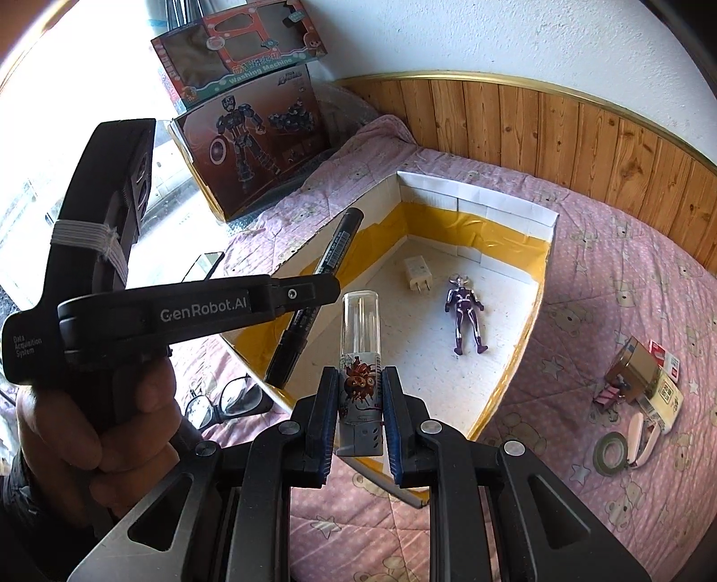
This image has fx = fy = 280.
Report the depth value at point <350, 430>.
about 105 mm
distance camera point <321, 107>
about 719 mm
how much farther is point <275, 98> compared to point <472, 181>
about 80 mm
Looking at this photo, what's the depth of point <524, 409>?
about 233 mm
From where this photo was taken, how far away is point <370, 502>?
about 214 mm
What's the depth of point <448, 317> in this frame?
about 327 mm
